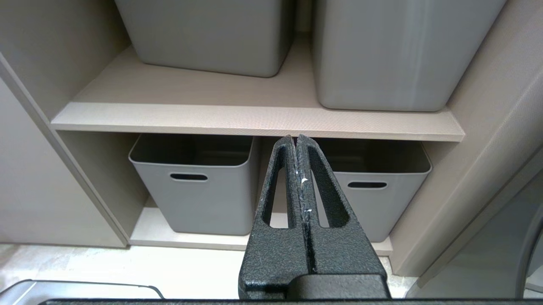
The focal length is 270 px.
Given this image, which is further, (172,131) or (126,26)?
(126,26)

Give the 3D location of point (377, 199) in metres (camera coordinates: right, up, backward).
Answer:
(0.238, -0.106, -0.612)

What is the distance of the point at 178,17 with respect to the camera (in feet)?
1.699

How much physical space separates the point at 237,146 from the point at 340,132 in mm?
474

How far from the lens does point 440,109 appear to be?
49.4 cm

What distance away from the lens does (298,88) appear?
558 millimetres

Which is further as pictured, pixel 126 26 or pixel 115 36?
pixel 115 36

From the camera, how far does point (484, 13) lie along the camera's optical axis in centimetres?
36.6

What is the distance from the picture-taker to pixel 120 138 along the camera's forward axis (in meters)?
0.674

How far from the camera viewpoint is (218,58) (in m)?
0.571

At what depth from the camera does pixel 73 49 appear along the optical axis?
521mm

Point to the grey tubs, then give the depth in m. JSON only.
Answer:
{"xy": [193, 191], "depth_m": 0.612}

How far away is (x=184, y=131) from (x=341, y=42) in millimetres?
296

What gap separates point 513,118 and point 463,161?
115 mm

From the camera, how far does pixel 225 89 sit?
55.3 cm

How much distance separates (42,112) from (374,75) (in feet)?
1.823

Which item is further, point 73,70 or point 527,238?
point 73,70

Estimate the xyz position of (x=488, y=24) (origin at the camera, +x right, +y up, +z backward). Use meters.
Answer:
(0.302, 0.180, -0.376)
